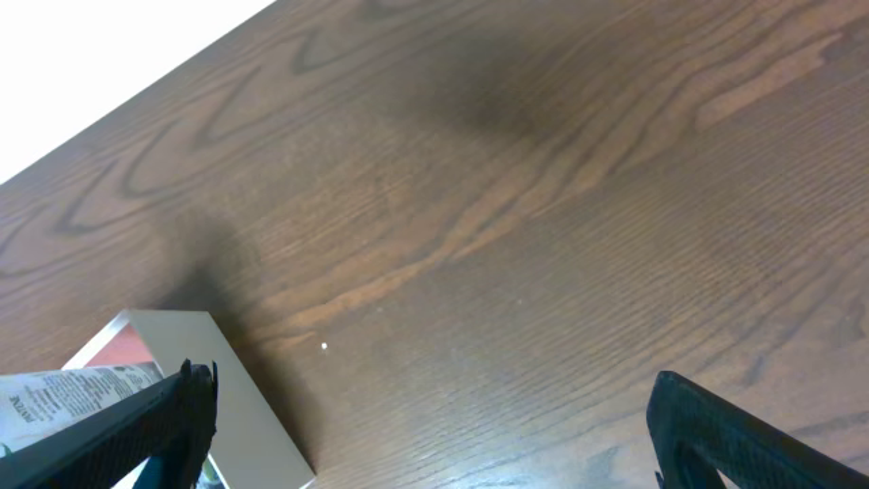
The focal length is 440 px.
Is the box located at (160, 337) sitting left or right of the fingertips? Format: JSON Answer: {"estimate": "left"}
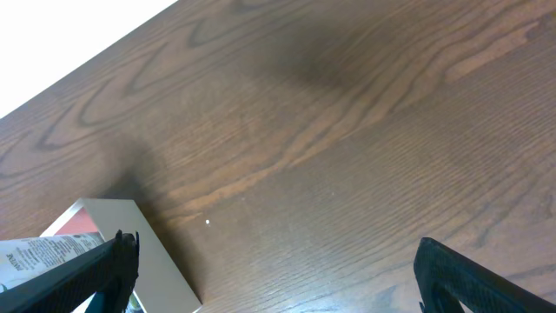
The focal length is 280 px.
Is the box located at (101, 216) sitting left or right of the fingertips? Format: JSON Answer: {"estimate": "left"}
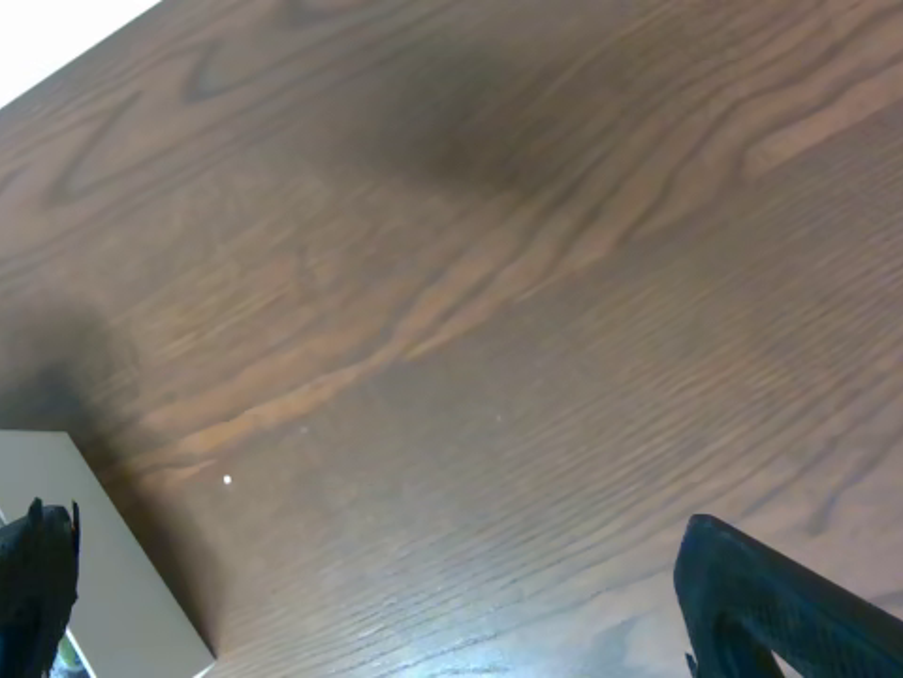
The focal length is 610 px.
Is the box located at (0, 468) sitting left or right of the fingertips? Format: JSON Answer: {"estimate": "left"}
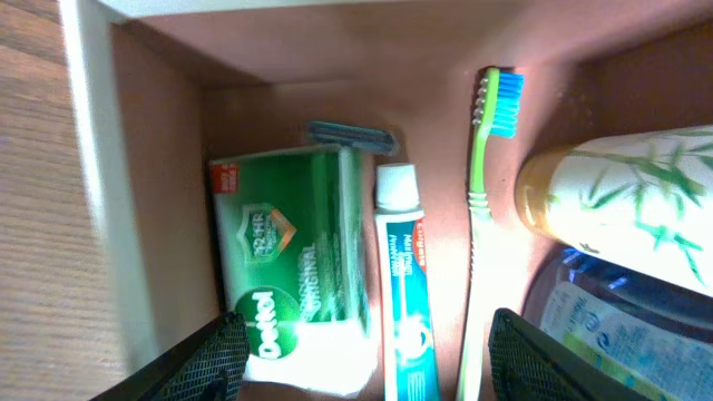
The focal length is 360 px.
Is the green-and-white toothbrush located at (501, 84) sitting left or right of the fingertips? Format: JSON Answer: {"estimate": "right"}
